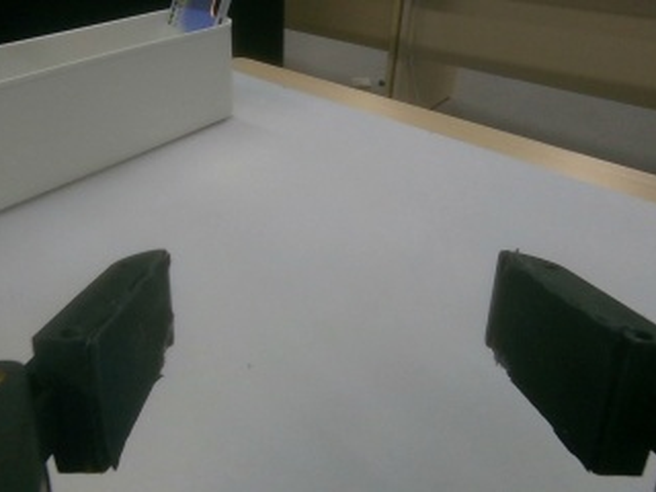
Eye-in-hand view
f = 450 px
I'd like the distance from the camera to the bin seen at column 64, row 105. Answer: 12.6 inches
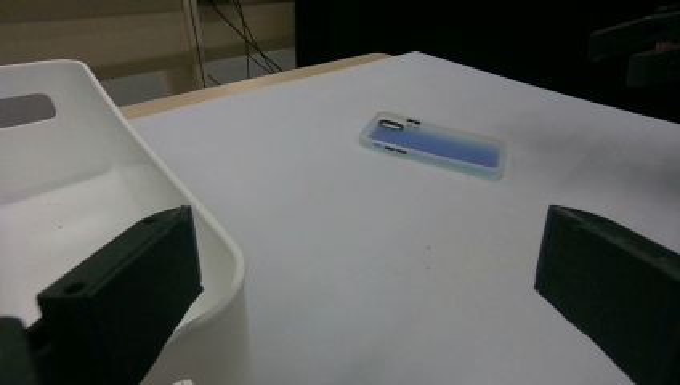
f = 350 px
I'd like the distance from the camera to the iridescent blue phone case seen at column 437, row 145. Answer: 15.0 inches
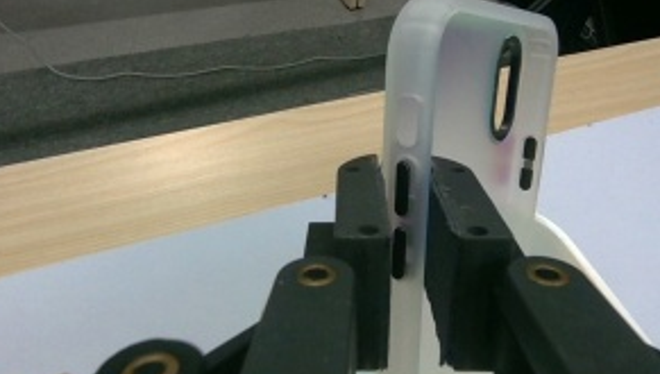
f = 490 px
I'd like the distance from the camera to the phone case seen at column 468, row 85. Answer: 5.3 inches
